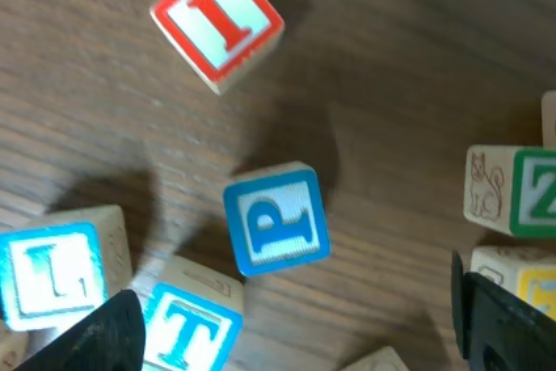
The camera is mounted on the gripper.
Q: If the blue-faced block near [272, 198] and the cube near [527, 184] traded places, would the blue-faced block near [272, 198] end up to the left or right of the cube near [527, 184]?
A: right
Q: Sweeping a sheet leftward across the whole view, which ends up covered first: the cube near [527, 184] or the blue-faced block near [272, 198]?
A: the cube
